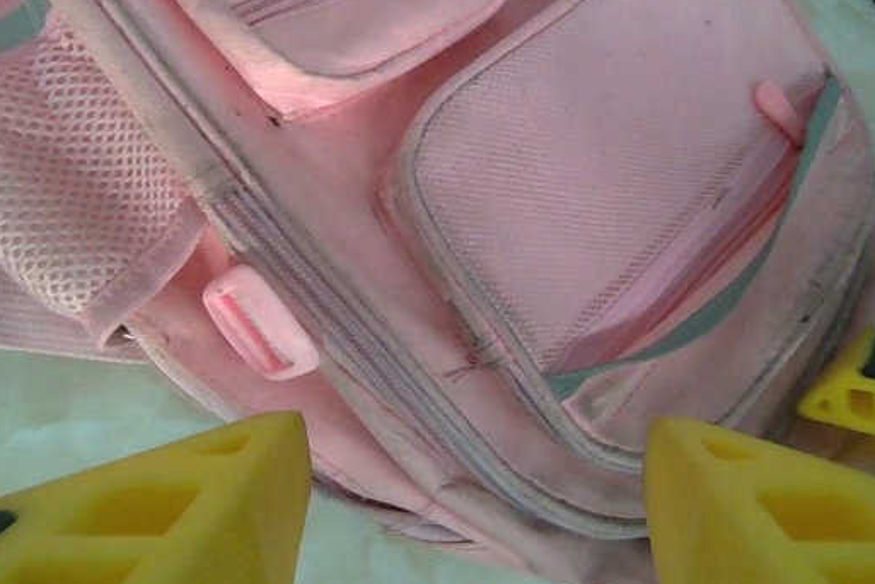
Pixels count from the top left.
| left/right shift for the bag @ (585, 164) | right by 3.7 cm |
| remaining stroke from the jaw tips to the bag @ (585, 164) | 14.2 cm |
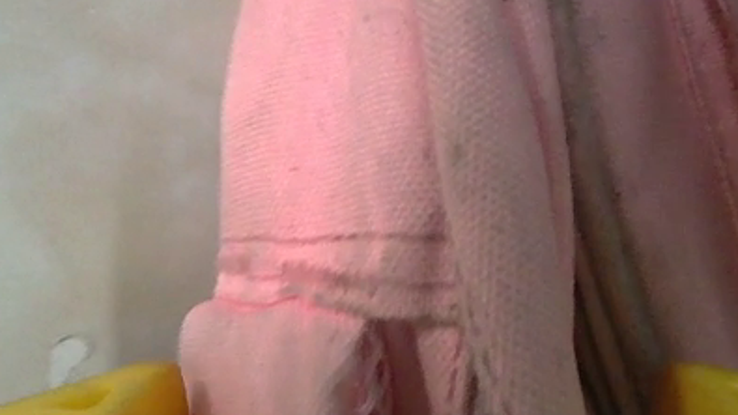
| left/right shift for the bag @ (383, 133) | left by 0.5 cm |
| remaining stroke from the jaw tips to the bag @ (383, 133) | 0.6 cm |
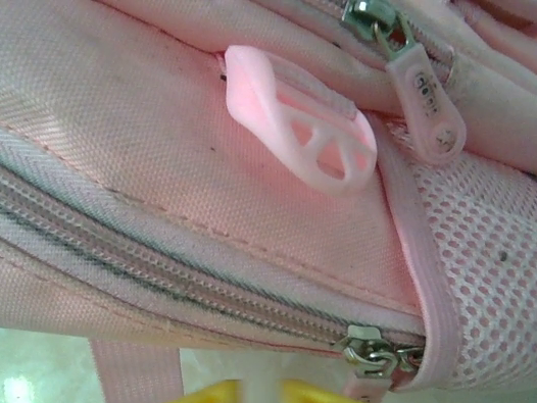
| left/right shift for the zipper slider @ (373, 352) | right by 2.7 cm |
| remaining stroke from the jaw tips to the zipper slider @ (373, 352) | 0.9 cm |
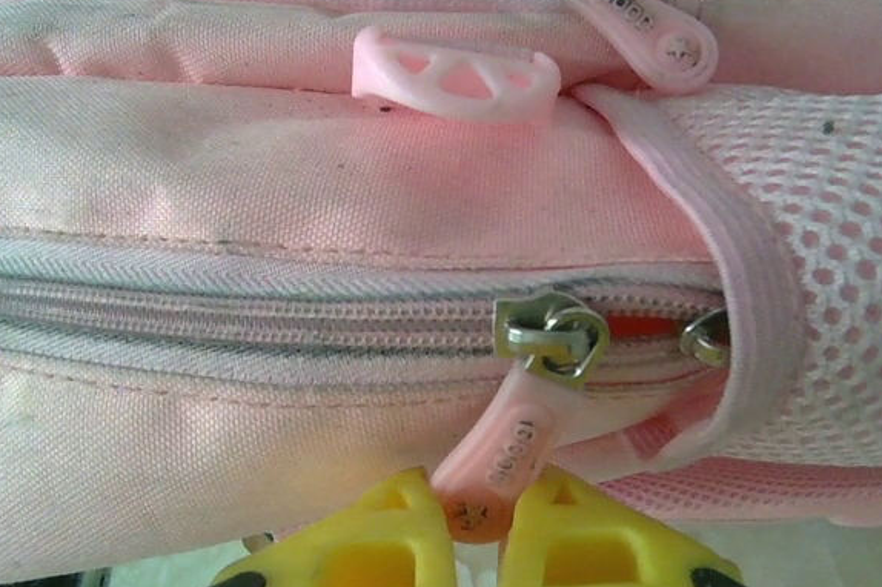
| left/right shift for the metal slider @ (552, 337) | right by 1.2 cm |
